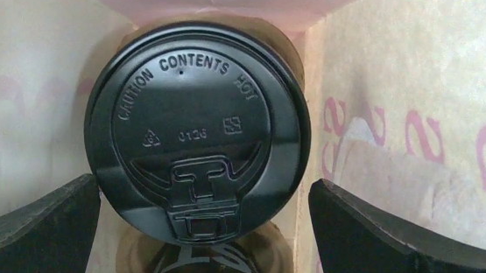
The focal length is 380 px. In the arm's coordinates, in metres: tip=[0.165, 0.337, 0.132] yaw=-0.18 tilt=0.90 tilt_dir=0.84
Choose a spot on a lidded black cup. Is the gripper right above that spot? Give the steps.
Lidded black cup: at (198, 135)
Where the gripper would land: (203, 185)
Gap right in the image ≈ -0.009 m
Gap up in the image ≈ 0.022 m
Image right, in the arm's axes = (cos(yaw), sin(yaw)) = (cos(-0.18), sin(-0.18)) = (0.984, -0.179)
Image up, in the arm's axes = (-sin(yaw), cos(yaw)) = (0.179, 0.984)
Move = gap right * image right + gap up * image up = -0.009 * (0.984, -0.179) + 0.022 * (0.179, 0.984) = (-0.005, 0.023) m
Goal = tip + move = (0.165, 0.337) + (-0.005, 0.023) = (0.160, 0.360) m
Distance to move = sqrt((-0.005)^2 + 0.023^2) = 0.024 m
Lined up (within 0.02 m)? 0.024 >= 0.02, so no
